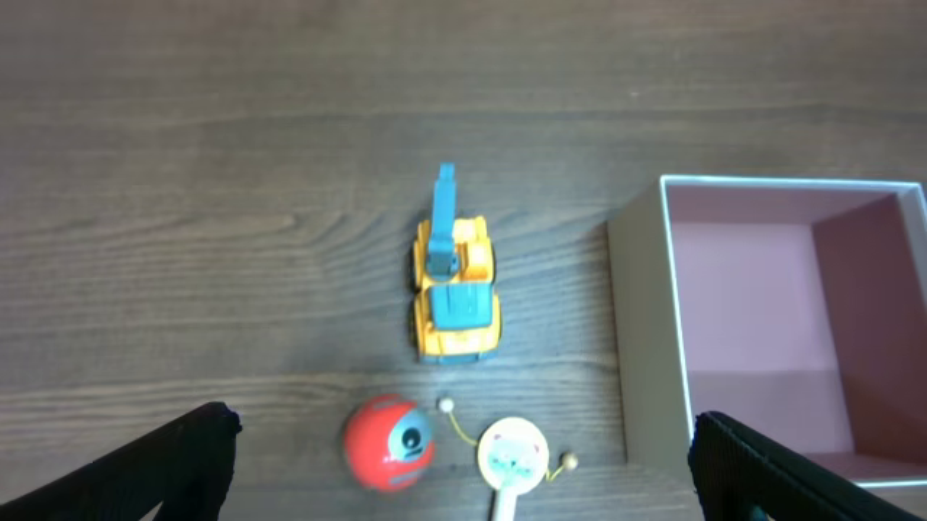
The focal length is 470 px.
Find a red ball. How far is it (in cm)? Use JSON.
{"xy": [387, 443], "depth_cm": 28.0}
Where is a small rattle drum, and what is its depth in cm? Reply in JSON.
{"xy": [510, 456], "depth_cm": 33.1}
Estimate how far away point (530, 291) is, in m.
0.372
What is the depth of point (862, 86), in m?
0.457
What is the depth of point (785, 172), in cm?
42.4
